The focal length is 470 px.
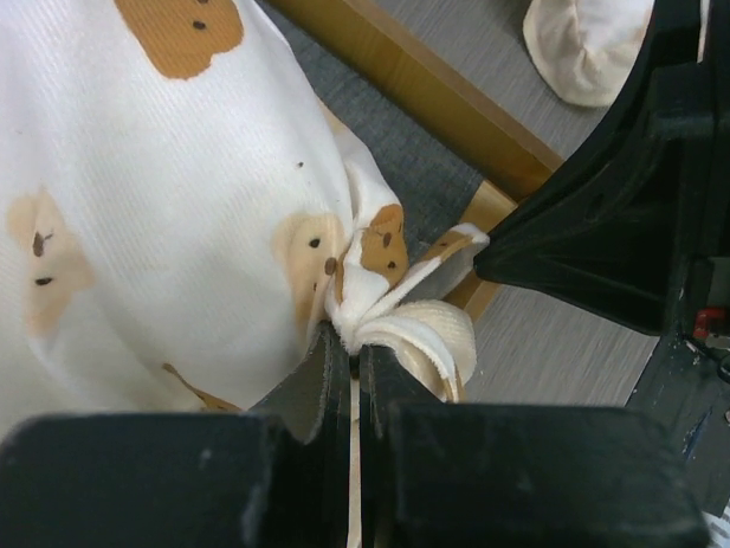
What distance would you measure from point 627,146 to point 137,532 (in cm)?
14.5

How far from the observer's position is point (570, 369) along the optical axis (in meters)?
0.333

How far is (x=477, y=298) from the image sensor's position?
0.719 ft

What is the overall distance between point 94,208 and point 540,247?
0.491 ft

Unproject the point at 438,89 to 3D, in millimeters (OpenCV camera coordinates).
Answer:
(35, -88, 222)

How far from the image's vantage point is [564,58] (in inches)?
13.27

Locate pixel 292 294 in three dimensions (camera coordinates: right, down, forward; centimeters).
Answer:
(-2.2, 0.6, 14.5)

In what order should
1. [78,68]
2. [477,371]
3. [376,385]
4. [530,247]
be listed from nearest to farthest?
[376,385] < [78,68] < [530,247] < [477,371]

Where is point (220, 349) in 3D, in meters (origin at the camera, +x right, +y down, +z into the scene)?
(-0.046, 0.024, 0.149)

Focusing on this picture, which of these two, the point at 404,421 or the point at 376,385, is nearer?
the point at 404,421

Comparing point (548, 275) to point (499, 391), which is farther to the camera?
point (499, 391)

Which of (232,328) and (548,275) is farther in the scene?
(548,275)

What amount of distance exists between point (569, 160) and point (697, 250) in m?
0.059

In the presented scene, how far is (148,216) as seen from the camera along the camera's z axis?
0.132 metres

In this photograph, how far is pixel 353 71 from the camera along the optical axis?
0.785 feet

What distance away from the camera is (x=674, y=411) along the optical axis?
344 millimetres

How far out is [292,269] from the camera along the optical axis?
14.3cm

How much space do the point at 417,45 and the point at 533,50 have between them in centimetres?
18.1

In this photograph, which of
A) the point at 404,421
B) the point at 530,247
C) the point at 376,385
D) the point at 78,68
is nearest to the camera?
the point at 404,421

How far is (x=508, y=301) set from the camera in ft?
1.080

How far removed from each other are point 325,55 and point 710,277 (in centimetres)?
19.5

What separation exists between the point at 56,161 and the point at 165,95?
3.5 cm

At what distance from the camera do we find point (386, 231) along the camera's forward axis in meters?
0.150
